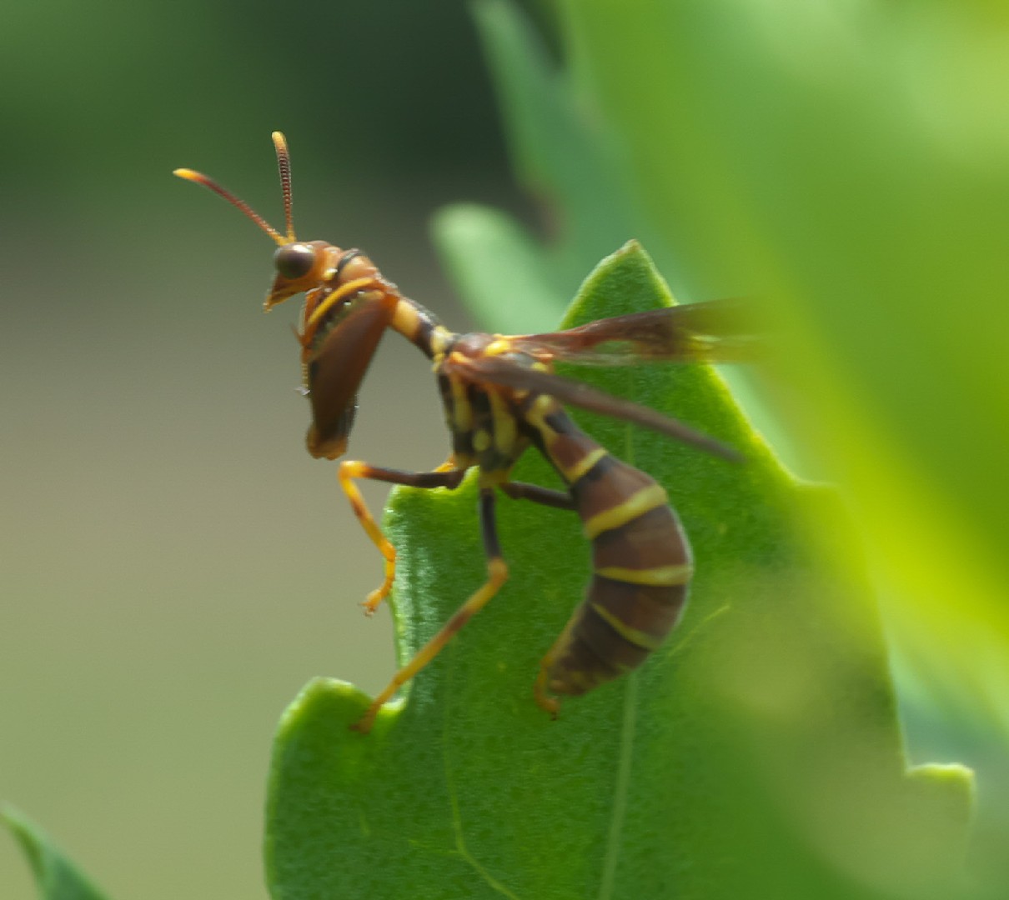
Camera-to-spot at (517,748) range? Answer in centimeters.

About 7.4 centimeters.

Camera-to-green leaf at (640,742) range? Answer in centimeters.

About 7.5 centimeters.

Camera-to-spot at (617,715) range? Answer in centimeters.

About 7.7 centimeters.

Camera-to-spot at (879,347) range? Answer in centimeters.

About 5.4 centimeters.

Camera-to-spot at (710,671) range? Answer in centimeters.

About 7.5 centimeters.

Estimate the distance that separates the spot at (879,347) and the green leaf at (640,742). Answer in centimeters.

About 2.5 centimeters.

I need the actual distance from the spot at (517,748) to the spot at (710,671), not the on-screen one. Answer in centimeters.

About 0.7 centimeters.

